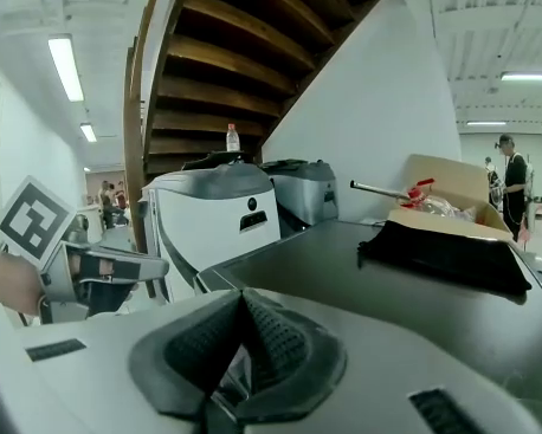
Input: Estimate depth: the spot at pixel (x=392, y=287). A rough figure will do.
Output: 10 in.
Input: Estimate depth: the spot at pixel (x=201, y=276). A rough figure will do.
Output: 12 in.
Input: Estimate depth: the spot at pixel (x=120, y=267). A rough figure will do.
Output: 6 in.
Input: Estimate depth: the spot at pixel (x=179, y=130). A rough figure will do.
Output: 48 in.
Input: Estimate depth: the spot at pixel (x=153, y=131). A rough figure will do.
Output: 44 in.
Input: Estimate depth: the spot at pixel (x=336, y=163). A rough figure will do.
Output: 57 in.
